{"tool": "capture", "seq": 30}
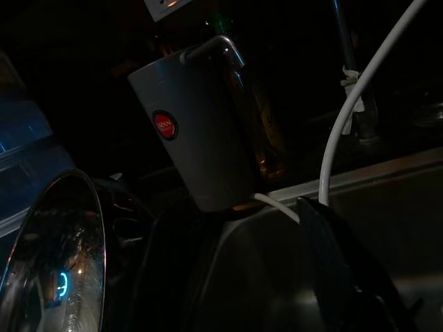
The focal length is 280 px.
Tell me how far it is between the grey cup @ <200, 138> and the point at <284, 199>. About 6.5 inches.
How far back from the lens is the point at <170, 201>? About 22.3 inches.
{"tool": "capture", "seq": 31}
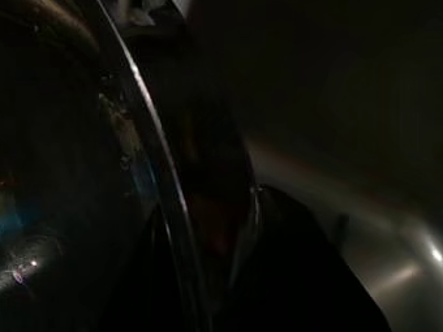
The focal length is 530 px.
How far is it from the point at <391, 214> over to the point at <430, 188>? About 1.5 inches.
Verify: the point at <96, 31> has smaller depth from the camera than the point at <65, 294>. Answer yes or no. Yes.
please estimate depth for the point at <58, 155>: About 4.7 inches.
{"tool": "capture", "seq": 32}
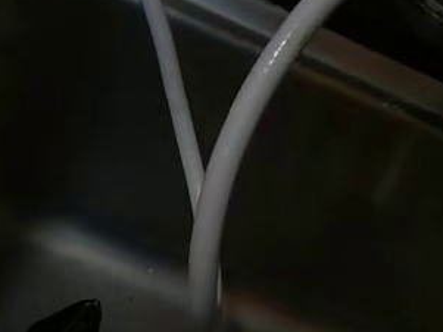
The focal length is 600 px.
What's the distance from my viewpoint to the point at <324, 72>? About 13.3 inches.
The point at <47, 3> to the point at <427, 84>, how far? About 8.4 inches.
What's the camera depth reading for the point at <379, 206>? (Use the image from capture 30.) About 16.1 inches.
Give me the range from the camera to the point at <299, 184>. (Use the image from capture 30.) About 17.5 inches.
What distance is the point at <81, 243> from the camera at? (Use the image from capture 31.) About 4.7 inches.
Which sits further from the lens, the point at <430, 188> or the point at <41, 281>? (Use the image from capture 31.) The point at <430, 188>.
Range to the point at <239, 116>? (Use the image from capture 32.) About 7.9 inches.
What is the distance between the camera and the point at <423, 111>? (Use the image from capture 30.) About 16.8 inches.
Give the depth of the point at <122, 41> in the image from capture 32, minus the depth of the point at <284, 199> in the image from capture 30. -4.2 inches.
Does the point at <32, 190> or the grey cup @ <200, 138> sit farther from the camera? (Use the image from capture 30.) The point at <32, 190>.
